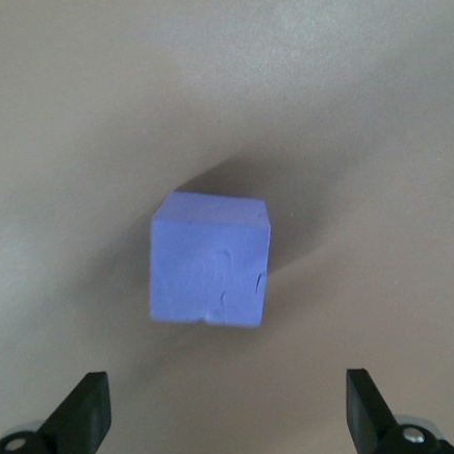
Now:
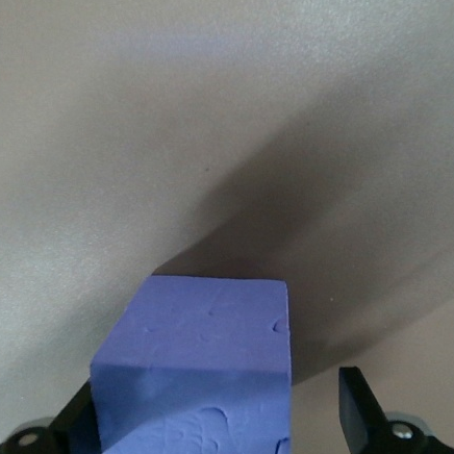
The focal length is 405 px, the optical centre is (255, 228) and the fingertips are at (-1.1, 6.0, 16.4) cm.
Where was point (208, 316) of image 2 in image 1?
[217, 209]
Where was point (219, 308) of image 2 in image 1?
[223, 206]
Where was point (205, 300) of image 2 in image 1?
[213, 204]
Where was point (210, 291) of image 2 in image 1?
[216, 199]
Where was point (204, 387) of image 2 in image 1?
[220, 237]
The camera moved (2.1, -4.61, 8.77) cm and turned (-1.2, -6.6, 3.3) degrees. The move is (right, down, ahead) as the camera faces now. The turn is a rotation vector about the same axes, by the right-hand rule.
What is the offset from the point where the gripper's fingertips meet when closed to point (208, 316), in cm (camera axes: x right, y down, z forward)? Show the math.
In image 1: (217, 209)
Lens distortion: small
Without the rotation = (217, 209) rotated by (1.2, 6.6, -3.3) degrees = (262, 201)
Disparity in y = 201 - 316 = -115 px
Pixels from centre = 201 - 228 = -27 px
Depth = (focal length * move down - pixels from centre * move ahead) / disparity = (405 * (-4.61) - (-27) * 8.77) / (-115) = (-1867.05 - (-236.79)) / (-115) = -1630.26 / (-115) = 14.2 cm
Right of the camera = (x - centre x) * depth / focal length = (208 - 255) * 14.2 / 405 = -1.6 cm
Down from the camera = (y - centre y) * depth / focal length = (316 - 228) * 14.2 / 405 = 3.1 cm
Offset = (right, down, depth) - fingertips = (-1.6, 3.1, 14.2) - (-1.1, 6.0, 16.4) = (-0.5, -2.9, -2.2) cm
Between the fingers? no
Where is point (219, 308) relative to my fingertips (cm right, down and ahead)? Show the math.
In image 1: (223, 206)
Lens distortion: small
Without the rotation = (223, 206) rotated by (1.2, 6.6, -3.3) degrees = (268, 198)
Disparity in y = 198 - 308 = -110 px
Pixels from centre = 198 - 228 = -30 px
Depth = (focal length * move down - pixels from centre * move ahead) / disparity = (405 * (-4.61) - (-30) * 8.77) / (-110) = (-1867.05 - (-263.1)) / (-110) = -1603.95 / (-110) = 14.6 cm
Right of the camera = (x - centre x) * depth / focal length = (219 - 255) * 14.6 / 405 = -1.3 cm
Down from the camera = (y - centre y) * depth / focal length = (308 - 228) * 14.6 / 405 = 2.9 cm
Offset = (right, down, depth) - fingertips = (-1.3, 2.9, 14.6) - (-1.1, 6.0, 16.4) = (-0.2, -3.1, -1.8) cm
Between the fingers? no
